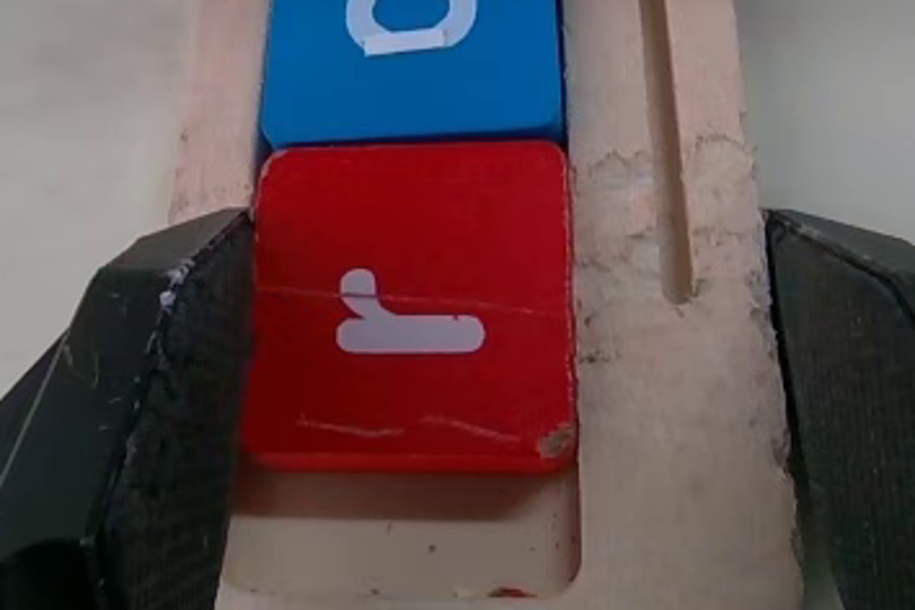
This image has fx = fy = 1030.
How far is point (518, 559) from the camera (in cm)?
8.6
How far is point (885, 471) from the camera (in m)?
0.079
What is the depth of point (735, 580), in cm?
8.1
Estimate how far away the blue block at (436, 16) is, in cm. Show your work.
Real size ≈ 3.0 cm
Edges: (272, 21), (556, 13)
Size in the image = √((556 − 272)² + (21 − 13)²) = 284 px
Distance = focal length × real size ÷ size in the image = 1030 × 3.0 ÷ 284 = 10.9 cm
